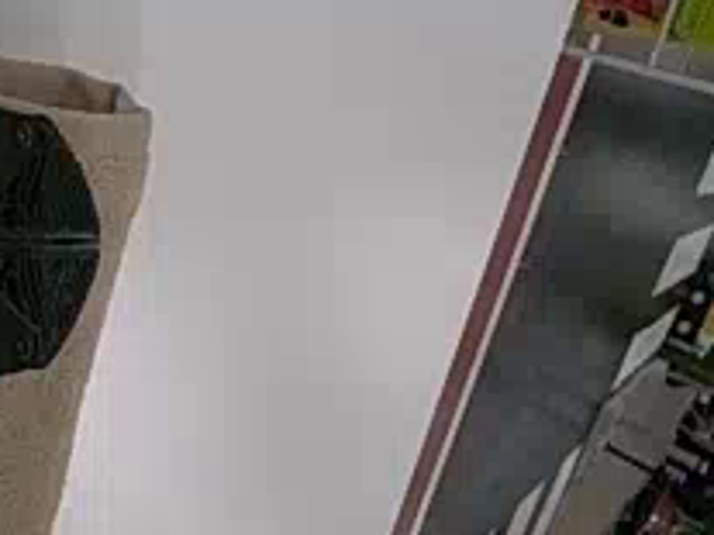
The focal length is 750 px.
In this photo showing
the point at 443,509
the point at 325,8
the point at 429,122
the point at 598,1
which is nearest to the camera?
the point at 325,8

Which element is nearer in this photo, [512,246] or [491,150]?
[491,150]

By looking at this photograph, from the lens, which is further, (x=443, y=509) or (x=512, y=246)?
(x=443, y=509)

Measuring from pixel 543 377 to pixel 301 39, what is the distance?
4398 millimetres

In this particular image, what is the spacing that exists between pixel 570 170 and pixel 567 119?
0.39 metres

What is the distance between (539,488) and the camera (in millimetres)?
5833

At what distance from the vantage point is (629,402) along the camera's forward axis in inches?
295.97

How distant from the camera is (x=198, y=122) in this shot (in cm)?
29.8

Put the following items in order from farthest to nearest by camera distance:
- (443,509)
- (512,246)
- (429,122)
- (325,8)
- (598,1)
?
(443,509)
(512,246)
(598,1)
(429,122)
(325,8)

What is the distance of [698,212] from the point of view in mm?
6602

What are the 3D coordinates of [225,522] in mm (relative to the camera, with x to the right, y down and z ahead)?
(-78, 151, 446)

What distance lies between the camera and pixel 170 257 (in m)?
0.32

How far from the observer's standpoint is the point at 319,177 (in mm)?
373

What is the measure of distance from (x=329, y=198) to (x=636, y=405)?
832.6 cm

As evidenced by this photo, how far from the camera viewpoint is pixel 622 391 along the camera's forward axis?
706.3cm

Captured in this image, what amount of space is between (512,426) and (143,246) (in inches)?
171.62

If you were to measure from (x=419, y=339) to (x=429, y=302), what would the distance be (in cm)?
3.2

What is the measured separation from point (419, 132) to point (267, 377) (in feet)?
0.54

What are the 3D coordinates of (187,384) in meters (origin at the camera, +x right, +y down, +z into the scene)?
(-0.082, 0.057, 0.364)

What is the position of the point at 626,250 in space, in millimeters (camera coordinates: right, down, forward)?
(1766, -116, 4926)

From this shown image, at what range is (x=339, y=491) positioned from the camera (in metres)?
0.55

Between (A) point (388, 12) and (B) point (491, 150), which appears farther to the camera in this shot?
(B) point (491, 150)

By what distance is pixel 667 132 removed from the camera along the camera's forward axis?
454.8cm
